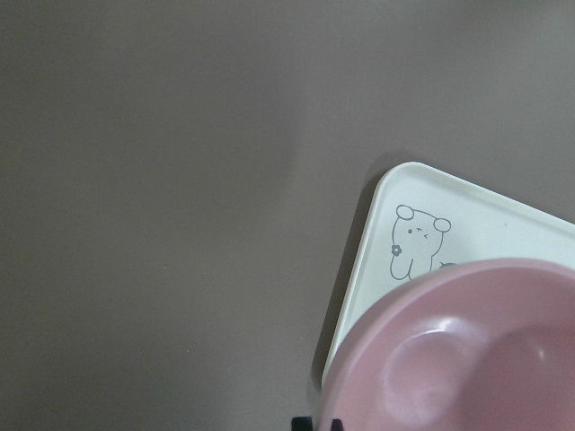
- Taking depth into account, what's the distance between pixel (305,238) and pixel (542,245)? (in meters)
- about 0.255 meters
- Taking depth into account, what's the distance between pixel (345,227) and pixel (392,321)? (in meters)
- about 0.150 meters
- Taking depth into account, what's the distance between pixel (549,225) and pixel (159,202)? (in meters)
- about 0.373 meters
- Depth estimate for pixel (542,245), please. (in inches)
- about 16.4 inches
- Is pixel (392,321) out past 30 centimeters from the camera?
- no
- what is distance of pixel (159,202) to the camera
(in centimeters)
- about 29.2 centimeters
